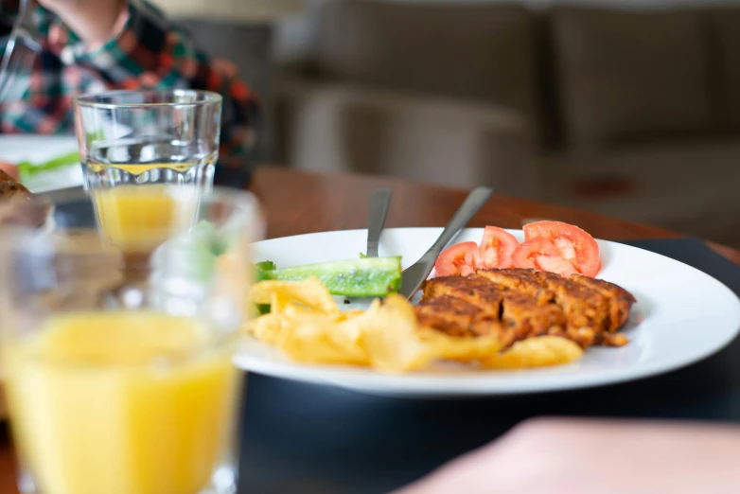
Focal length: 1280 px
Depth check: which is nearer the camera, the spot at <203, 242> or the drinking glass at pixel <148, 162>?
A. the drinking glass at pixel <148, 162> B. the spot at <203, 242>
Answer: B
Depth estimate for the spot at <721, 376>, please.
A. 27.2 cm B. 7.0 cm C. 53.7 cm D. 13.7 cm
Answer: C
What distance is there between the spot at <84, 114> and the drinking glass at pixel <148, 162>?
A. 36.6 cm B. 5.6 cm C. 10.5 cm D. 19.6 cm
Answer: B
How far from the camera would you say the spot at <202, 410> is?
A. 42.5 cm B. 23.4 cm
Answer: A
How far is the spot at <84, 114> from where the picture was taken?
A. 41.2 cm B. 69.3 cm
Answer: B
